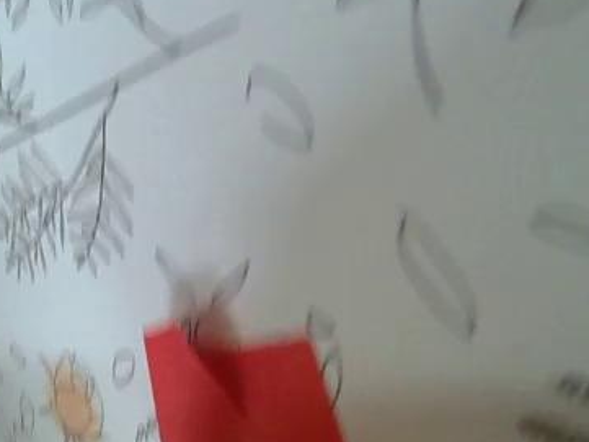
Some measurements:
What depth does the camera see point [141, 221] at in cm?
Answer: 9.2
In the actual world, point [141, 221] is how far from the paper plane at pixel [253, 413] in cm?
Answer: 3.2
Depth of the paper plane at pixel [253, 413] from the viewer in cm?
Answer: 8.4
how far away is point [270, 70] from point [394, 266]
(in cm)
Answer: 2.5
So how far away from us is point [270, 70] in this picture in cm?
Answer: 7.2
